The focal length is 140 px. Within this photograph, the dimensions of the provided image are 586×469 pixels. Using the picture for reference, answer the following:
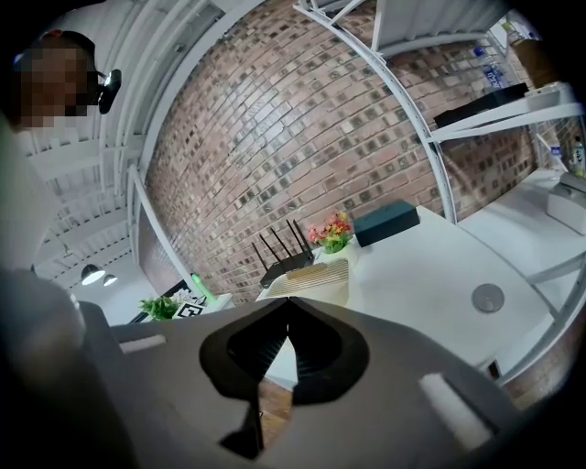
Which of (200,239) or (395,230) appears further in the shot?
(200,239)

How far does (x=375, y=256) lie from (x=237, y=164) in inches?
31.36

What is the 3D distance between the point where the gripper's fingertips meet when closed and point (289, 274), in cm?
23.5

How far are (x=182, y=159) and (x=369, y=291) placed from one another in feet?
4.472

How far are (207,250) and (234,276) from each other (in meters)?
0.337

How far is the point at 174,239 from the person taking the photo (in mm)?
1313

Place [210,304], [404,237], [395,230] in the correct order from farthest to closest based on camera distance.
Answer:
[210,304]
[395,230]
[404,237]

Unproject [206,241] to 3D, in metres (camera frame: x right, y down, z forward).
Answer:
(-0.732, 0.083, 1.066)

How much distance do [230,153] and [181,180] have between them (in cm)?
59.1

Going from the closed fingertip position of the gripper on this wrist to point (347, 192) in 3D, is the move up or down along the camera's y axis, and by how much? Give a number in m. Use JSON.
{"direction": "up", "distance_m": 0.225}

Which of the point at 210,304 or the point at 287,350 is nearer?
the point at 287,350

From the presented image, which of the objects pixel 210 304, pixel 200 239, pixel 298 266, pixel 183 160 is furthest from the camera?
pixel 200 239

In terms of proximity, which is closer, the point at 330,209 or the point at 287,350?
the point at 287,350

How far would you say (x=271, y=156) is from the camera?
629 mm

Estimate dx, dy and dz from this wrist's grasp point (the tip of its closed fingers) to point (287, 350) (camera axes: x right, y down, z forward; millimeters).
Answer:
(-4, 227, 162)

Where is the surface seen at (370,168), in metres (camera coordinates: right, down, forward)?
(0.324, -0.265, 0.505)

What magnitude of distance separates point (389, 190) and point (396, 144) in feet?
0.648

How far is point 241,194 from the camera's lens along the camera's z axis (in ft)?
2.530

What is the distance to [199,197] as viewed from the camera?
0.905 m

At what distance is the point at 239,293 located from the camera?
1.191 m

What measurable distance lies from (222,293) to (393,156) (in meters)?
1.760

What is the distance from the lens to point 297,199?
2.207 ft

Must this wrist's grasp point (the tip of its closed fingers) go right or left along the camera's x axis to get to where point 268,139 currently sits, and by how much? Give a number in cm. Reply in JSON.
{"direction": "left", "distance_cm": 11.0}

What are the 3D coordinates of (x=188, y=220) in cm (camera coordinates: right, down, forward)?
(-92.9, -10.1, 106.1)

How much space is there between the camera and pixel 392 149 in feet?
1.454

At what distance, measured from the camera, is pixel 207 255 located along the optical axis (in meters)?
1.141

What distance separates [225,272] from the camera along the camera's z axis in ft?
3.723
